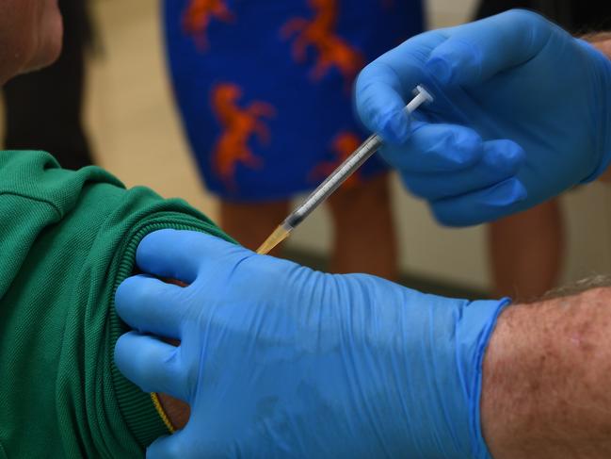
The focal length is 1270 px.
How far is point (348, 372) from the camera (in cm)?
57.0
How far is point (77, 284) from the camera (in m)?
0.573
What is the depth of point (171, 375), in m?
0.572
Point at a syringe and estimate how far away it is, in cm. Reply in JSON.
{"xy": [336, 179], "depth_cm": 62.1}
